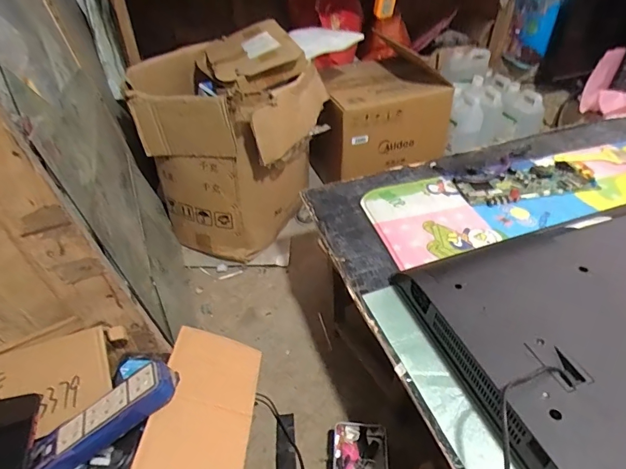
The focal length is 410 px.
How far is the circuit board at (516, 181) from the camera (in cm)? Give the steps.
Opposite edges: (460, 192), (591, 169)
Physical size ≈ 28.9 cm
Size in pixels = √((591 − 460)² + (192 − 169)²) = 133 px
Distance = focal length × physical size ÷ size in pixels = 410 × 28.9 ÷ 133 = 89.1 cm
